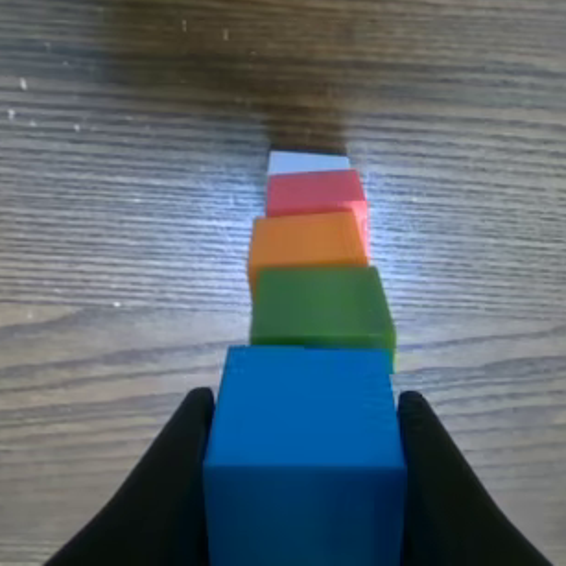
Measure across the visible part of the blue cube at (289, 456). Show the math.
Physical size ≈ 2.6 cm
Edges: (205, 456), (402, 456)
Size in the image = 402 - 205 = 197 px
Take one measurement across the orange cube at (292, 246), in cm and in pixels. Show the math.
Physical size ≈ 2.6 cm
Edges: (249, 256), (360, 231)
Size in the image = √((360 - 249)² + (256 - 231)²) = 114 px
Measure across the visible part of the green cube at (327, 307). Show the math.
Physical size ≈ 2.6 cm
Edges: (256, 300), (389, 314)
Size in the image = √((389 - 256)² + (314 - 300)²) = 134 px
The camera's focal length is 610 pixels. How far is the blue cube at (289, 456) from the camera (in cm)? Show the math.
Distance from the camera = focal length × physical size / size in the image = 610 × 2.6 / 197 = 8.1 cm
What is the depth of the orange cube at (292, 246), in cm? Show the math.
Distance from the camera = focal length × physical size / size in the image = 610 × 2.6 / 114 = 13.9 cm
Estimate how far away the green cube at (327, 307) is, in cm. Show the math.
Distance from the camera = focal length × physical size / size in the image = 610 × 2.6 / 134 = 11.8 cm
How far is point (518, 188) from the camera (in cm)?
20.4
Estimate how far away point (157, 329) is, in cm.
22.3
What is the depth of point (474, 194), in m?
0.205
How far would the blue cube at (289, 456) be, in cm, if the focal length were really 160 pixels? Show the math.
Distance from the camera = focal length × physical size / size in the image = 160 × 2.6 / 197 = 2.1 cm
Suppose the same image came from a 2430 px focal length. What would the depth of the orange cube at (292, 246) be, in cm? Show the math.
Distance from the camera = focal length × physical size / size in the image = 2430 × 2.6 / 114 = 55.4 cm
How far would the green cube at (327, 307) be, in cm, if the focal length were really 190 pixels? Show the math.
Distance from the camera = focal length × physical size / size in the image = 190 × 2.6 / 134 = 3.7 cm
